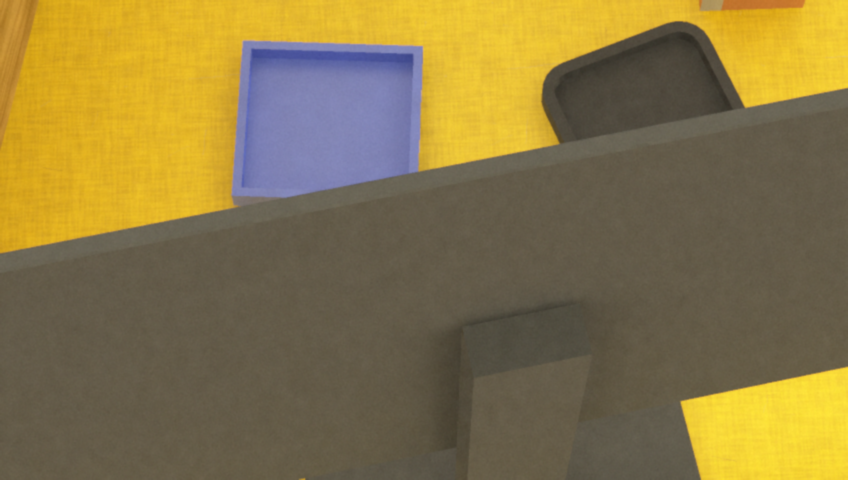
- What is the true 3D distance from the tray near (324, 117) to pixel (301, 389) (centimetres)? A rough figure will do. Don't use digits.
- thirty-four centimetres
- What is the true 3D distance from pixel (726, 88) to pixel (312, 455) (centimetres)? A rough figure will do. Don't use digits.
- thirty-seven centimetres
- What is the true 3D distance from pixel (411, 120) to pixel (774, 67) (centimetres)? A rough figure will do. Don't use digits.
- twenty-three centimetres
